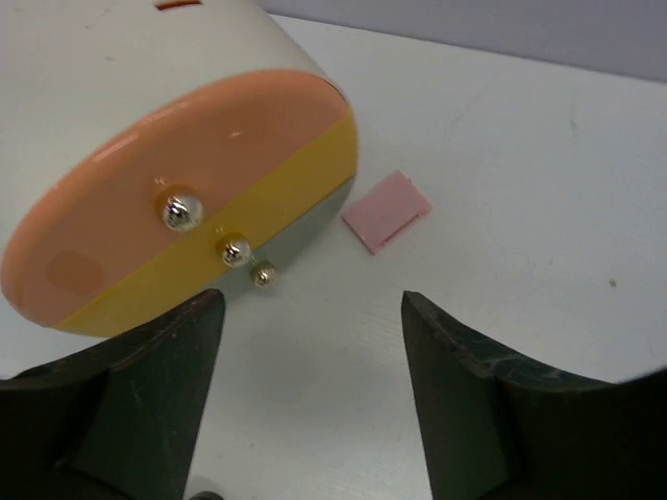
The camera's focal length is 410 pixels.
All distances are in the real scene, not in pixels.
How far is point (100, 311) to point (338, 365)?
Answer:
21.1 centimeters
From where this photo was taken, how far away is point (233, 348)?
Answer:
39.3 centimeters
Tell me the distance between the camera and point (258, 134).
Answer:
21.4 centimeters
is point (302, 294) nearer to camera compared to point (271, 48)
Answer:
No
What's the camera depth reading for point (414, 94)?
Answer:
43.8 centimeters
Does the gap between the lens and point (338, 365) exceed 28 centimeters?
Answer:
Yes
